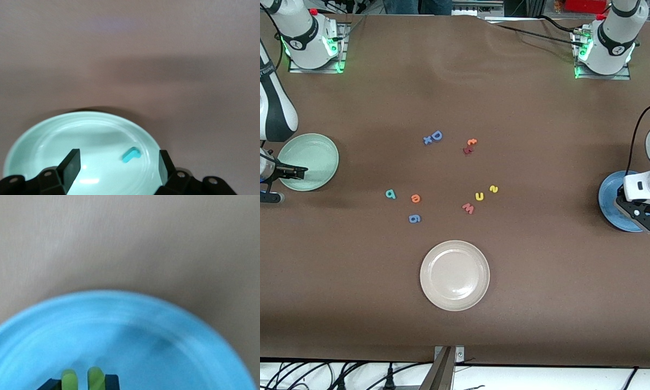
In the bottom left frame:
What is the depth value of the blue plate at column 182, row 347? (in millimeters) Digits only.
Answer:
181
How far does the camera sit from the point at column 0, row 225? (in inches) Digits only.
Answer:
6.8
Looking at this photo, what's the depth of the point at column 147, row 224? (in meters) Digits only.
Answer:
0.182
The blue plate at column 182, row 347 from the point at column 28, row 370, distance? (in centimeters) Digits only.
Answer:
10.0
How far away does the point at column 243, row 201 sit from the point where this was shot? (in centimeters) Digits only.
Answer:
18.6
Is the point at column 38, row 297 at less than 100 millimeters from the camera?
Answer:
No.
